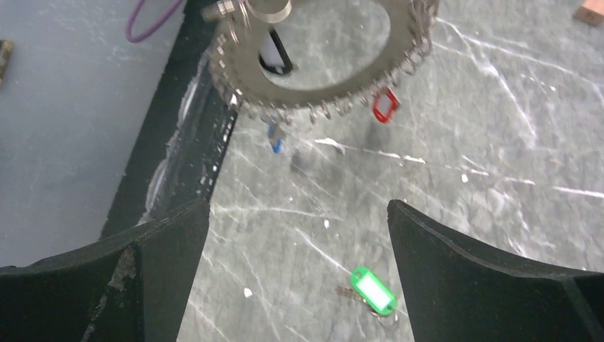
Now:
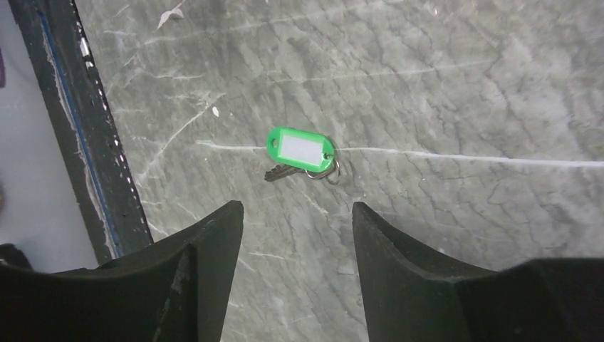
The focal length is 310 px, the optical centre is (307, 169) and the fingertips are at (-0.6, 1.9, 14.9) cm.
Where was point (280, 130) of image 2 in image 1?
[367, 271]
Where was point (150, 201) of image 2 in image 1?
[214, 231]
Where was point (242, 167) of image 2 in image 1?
[322, 269]
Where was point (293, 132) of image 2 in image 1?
[375, 279]
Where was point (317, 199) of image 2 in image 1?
[363, 325]
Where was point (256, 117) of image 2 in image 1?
[354, 251]
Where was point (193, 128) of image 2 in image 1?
[299, 218]
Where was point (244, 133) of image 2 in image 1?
[339, 252]
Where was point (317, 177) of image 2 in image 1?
[373, 313]
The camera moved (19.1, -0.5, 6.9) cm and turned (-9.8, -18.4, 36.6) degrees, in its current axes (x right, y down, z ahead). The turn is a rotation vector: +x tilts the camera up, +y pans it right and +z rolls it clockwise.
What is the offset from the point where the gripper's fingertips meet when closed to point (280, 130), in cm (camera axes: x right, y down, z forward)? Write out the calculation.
In image 1: (367, 271)
Lens distortion: small
With the camera's turn undone = (367, 271) rotated by (9.8, 18.4, -36.6) degrees = (512, 134)
Disparity in x = 512 - 280 = 232 px
Pixels from centre = 512 - 307 = 205 px
Depth = (focal length * move right - pixels from centre * move ahead) / disparity = (310 * 19.1 - 205 * 6.9) / 232 = (5921 - 1414.5) / 232 = 4506.5 / 232 = 19.4 cm
Right of the camera = (x - centre x) * depth / focal length = (280 - 307) * 19.4 / 310 = -1.7 cm
Down from the camera = (y - centre y) * depth / focal length = (130 - 169) * 19.4 / 310 = -2.4 cm
From the fingertips = (right, down, depth) - fingertips = (-1.7, -2.4, 19.4) - (-0.6, 1.9, 14.9) = (-1.1, -4.3, 4.5) cm
Is that point where the fingertips would close? no
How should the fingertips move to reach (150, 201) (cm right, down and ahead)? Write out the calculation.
In image 1: (214, 231)
Lens distortion: small
With the camera's turn undone = (214, 231) rotated by (9.8, 18.4, -36.6) degrees = (347, 190)
Disparity in x = 347 - 150 = 197 px
Pixels from centre = 347 - 307 = 40 px
Depth = (focal length * move right - pixels from centre * move ahead) / disparity = (310 * 19.1 - 40 * 6.9) / 197 = (5921 - 276) / 197 = 5645 / 197 = 28.7 cm
Right of the camera = (x - centre x) * depth / focal length = (150 - 307) * 28.7 / 310 = -14.5 cm
Down from the camera = (y - centre y) * depth / focal length = (201 - 169) * 28.7 / 310 = 3.0 cm
From the fingertips = (right, down, depth) - fingertips = (-14.5, 3.0, 28.7) - (-0.6, 1.9, 14.9) = (-13.9, 1.1, 13.8) cm
Is that point where the fingertips would close? no
